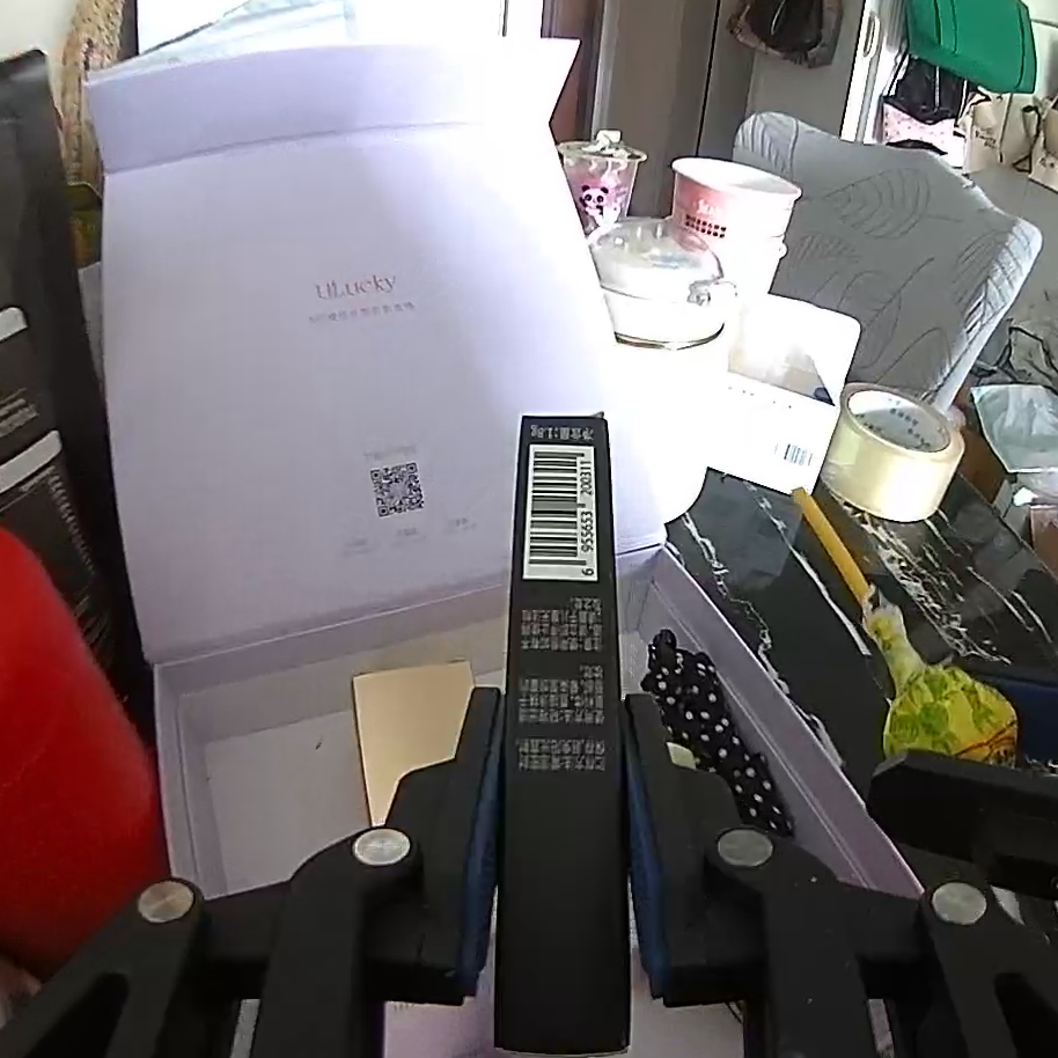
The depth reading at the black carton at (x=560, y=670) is 0.110 m.
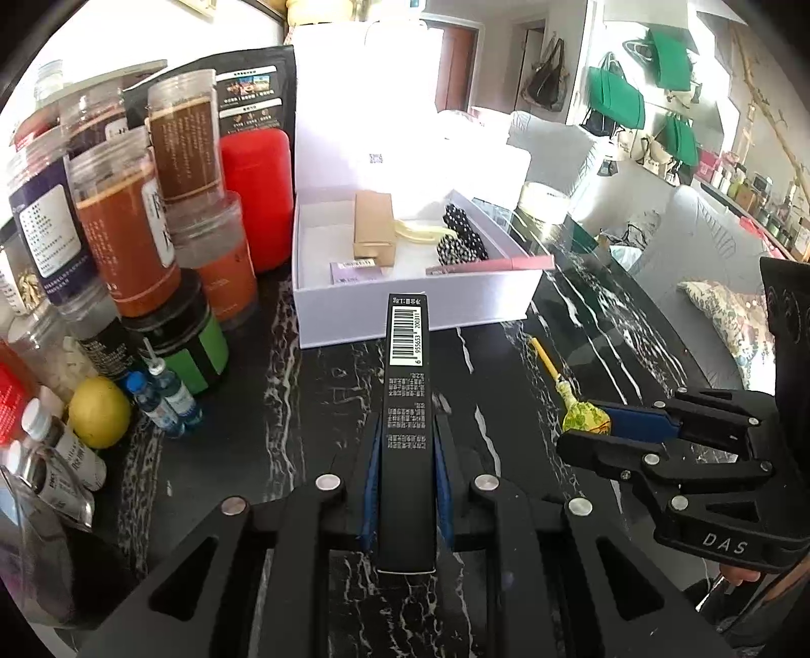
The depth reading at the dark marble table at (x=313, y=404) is 0.217 m.
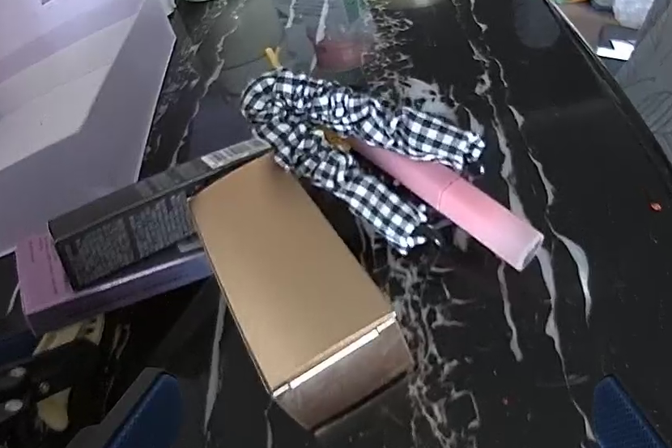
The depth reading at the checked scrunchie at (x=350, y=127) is 0.190 m.
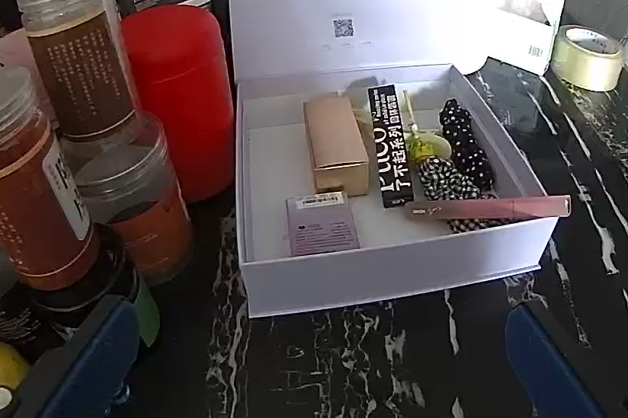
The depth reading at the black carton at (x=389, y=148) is 0.392 m.
